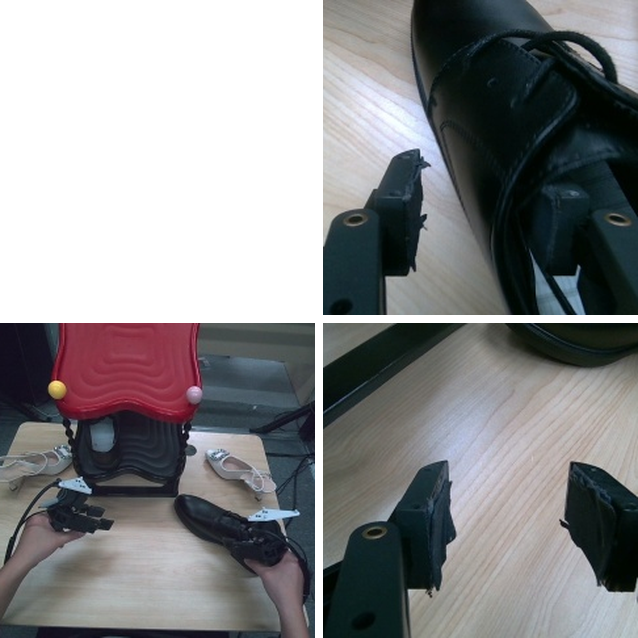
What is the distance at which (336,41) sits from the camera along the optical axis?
233mm

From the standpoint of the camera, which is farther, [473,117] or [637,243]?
[473,117]

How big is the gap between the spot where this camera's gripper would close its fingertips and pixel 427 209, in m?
0.073

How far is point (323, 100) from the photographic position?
0.211 m

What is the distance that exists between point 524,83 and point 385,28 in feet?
0.627

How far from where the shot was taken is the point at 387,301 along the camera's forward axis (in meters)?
0.157

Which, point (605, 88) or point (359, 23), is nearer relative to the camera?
point (605, 88)

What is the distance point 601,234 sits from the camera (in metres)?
0.068

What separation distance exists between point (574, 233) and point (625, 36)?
192 millimetres

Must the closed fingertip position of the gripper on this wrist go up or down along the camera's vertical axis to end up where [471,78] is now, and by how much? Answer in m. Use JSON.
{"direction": "up", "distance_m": 0.039}

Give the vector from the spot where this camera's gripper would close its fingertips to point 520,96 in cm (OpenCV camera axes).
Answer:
(1.7, -2.7, -2.2)

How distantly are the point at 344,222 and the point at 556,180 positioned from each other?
2.25 inches

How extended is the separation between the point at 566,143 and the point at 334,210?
0.517ft

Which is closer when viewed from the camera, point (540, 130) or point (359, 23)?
point (540, 130)

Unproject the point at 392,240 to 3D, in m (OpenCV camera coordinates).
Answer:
(-0.024, 0.023, 0.075)

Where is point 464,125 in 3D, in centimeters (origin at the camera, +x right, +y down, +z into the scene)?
(-0.6, -1.1, 10.2)

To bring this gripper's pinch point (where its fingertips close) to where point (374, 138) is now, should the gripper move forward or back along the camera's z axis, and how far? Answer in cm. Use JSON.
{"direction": "forward", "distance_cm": 8.3}

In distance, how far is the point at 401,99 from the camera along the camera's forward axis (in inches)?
8.15

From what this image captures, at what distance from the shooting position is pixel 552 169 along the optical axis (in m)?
0.082

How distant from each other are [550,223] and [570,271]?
0.016m

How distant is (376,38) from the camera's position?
0.231 meters

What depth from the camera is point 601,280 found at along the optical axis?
0.068 metres

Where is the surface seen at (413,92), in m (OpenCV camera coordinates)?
(-0.051, -0.049, 0.208)

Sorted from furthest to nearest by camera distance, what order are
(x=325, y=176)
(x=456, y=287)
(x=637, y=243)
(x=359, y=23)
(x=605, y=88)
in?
1. (x=359, y=23)
2. (x=325, y=176)
3. (x=456, y=287)
4. (x=605, y=88)
5. (x=637, y=243)

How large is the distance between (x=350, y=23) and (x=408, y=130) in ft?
0.419

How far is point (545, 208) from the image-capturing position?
7.9 cm

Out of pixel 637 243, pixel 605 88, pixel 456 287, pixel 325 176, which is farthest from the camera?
pixel 325 176
